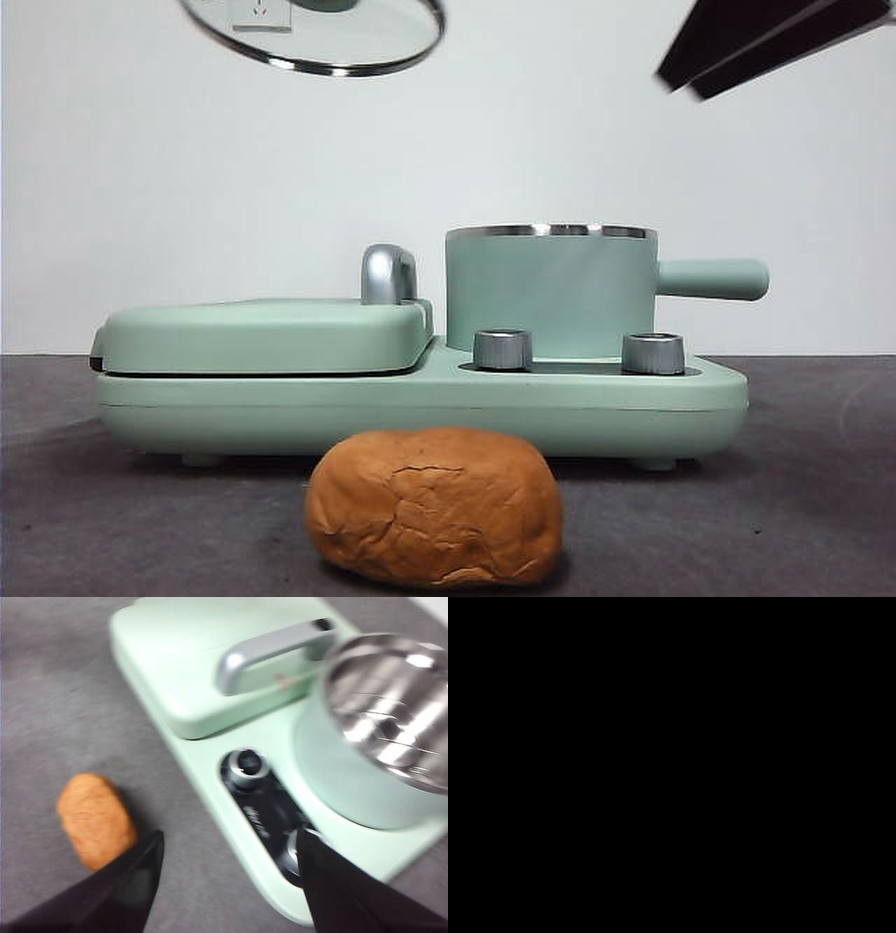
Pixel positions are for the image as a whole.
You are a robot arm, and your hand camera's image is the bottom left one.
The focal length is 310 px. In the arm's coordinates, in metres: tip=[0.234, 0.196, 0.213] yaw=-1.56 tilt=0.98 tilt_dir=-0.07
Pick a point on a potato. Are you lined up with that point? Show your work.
Potato: at (94, 817)
Where the gripper would land if lowered vertically: (202, 919)
Gap right in the image ~ -0.096 m
Gap up in the image ~ 0.067 m
Image right, in the arm's axes = (cos(yaw), sin(yaw)) = (cos(-1.56), sin(-1.56)) = (0.011, -1.000)
Image up, in the arm's axes = (-sin(yaw), cos(yaw)) = (1.000, 0.011)
Move = gap right * image right + gap up * image up = -0.096 * (0.011, -1.000) + 0.067 * (1.000, 0.011) = (0.066, 0.097) m
New position = tip + move = (0.234, 0.196) + (0.066, 0.097) = (0.300, 0.293) m
Length of the move = sqrt(0.066**2 + 0.097**2) = 0.117 m
Lined up (within 0.02 m)? 0.117 >= 0.02, so no
